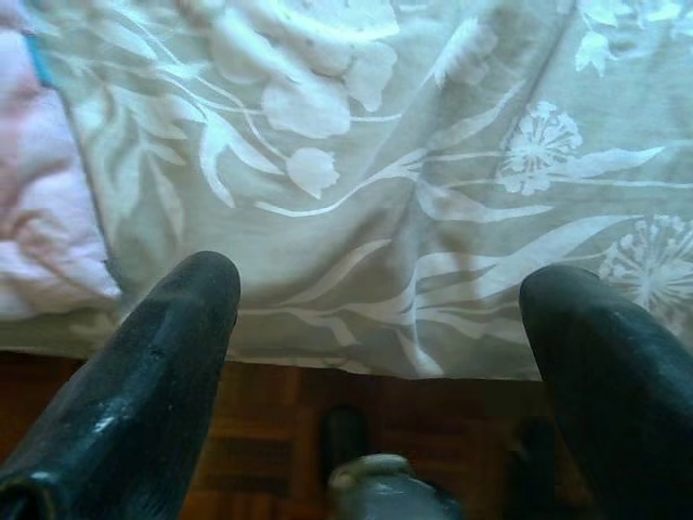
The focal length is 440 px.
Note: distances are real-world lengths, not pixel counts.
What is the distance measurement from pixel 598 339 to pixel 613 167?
23.7 cm

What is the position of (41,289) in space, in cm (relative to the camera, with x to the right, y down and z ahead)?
(-16.1, 1.6, 22.5)

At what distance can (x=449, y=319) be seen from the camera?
0.256 metres

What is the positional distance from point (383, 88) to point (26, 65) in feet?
0.637

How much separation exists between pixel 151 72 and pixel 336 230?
14.2cm

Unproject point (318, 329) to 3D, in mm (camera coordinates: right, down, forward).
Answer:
(-19, 40, 250)

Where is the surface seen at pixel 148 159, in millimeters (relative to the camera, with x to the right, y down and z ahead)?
(-114, -56, 245)

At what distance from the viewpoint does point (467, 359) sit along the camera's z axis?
26.7 centimetres

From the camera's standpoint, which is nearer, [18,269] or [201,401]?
[201,401]

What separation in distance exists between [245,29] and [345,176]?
0.359 ft

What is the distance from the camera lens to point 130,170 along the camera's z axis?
24.4 centimetres

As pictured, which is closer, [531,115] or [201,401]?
[201,401]

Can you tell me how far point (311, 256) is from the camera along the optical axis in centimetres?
24.1

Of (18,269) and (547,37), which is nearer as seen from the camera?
(18,269)

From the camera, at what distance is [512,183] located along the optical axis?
0.258 metres

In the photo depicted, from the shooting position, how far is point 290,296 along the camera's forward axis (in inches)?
9.57

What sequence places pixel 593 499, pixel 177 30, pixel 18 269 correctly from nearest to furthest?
pixel 593 499 < pixel 18 269 < pixel 177 30

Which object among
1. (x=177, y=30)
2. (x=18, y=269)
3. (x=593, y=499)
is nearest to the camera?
(x=593, y=499)

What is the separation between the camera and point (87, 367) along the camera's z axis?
0.060 meters

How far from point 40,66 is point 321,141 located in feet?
0.524

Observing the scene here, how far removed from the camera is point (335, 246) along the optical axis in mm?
242

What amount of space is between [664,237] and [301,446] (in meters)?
0.600

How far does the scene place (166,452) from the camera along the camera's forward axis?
63mm
